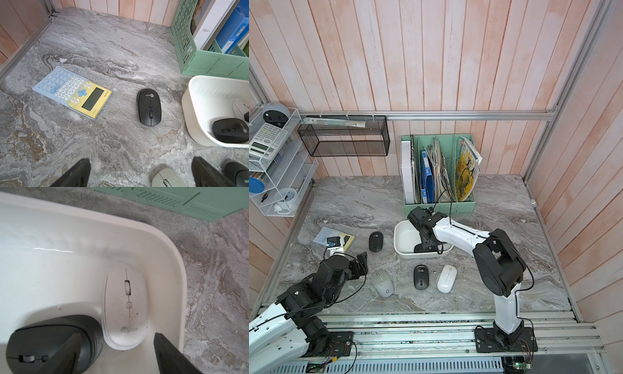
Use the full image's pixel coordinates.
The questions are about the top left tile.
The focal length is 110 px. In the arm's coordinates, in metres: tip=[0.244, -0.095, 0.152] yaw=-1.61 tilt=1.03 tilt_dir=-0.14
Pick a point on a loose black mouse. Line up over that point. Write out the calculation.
Loose black mouse: pixel (148, 107)
Where the gripper would land: (129, 167)
Error right in the image ≈ 0.038 m
Error up in the image ≈ 0.113 m
Image right, in the arm's axes = (cos(yaw), sin(yaw)) = (cos(-1.61), sin(-1.61)) = (-0.039, -0.999)
Image up, in the arm's axes = (-sin(yaw), cos(yaw)) = (0.999, -0.039)
Move = error right × image right + error up × image up = 0.038 × (-0.039, -0.999) + 0.113 × (0.999, -0.039) = (0.111, -0.042) m
New position = tip + move = (0.244, -0.095) + (0.111, -0.042) = (0.355, -0.137) m
Length of the move = √(0.111² + (-0.042)²) = 0.119 m
Lined up already (within 0.02 m)? 0.119 ≥ 0.02, so no
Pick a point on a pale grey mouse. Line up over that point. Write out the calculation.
Pale grey mouse: pixel (170, 183)
Where the gripper would land: (129, 167)
Error right in the image ≈ 0.071 m
Error up in the image ≈ -0.024 m
Image right, in the arm's axes = (cos(yaw), sin(yaw)) = (cos(-1.61), sin(-1.61)) = (-0.039, -0.999)
Image up, in the arm's axes = (-sin(yaw), cos(yaw)) = (0.999, -0.039)
Move = error right × image right + error up × image up = 0.071 × (-0.039, -0.999) + (-0.024) × (0.999, -0.039) = (-0.027, -0.070) m
New position = tip + move = (0.244, -0.095) + (-0.027, -0.070) = (0.217, -0.165) m
Length of the move = √((-0.027)² + (-0.070)²) = 0.075 m
Lined up already (within 0.02 m)? 0.075 ≥ 0.02, so no
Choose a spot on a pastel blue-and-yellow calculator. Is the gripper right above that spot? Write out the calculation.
Pastel blue-and-yellow calculator: pixel (72, 91)
Where the gripper would land: (129, 167)
Error right in the image ≈ -0.143 m
Error up in the image ≈ 0.143 m
Image right, in the arm's axes = (cos(yaw), sin(yaw)) = (cos(-1.61), sin(-1.61)) = (-0.039, -0.999)
Image up, in the arm's axes = (-sin(yaw), cos(yaw)) = (0.999, -0.039)
Move = error right × image right + error up × image up = -0.143 × (-0.039, -0.999) + 0.143 × (0.999, -0.039) = (0.148, 0.137) m
New position = tip + move = (0.244, -0.095) + (0.148, 0.137) = (0.392, 0.042) m
Length of the move = √(0.148² + 0.137²) = 0.202 m
Lined up (within 0.02 m)? 0.202 ≥ 0.02, so no
